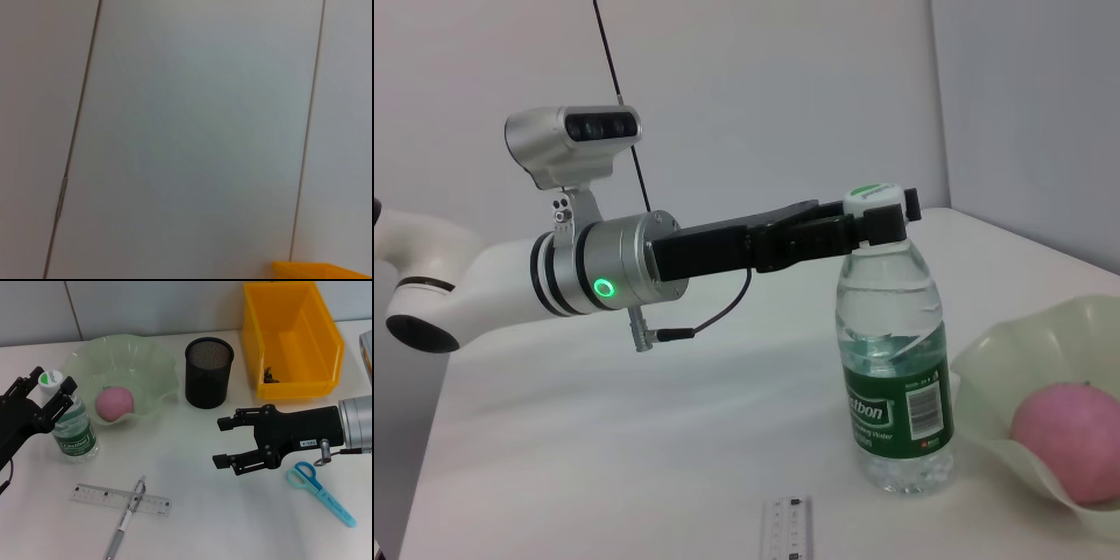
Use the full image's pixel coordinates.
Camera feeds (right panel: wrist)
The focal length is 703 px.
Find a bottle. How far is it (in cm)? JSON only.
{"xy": [898, 373], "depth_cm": 38.1}
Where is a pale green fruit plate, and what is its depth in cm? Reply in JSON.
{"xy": [1004, 368], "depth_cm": 44.7}
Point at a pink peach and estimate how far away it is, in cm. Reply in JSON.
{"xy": [1072, 433], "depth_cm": 35.9}
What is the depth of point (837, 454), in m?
0.46
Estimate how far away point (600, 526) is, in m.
0.44
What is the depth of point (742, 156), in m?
0.81
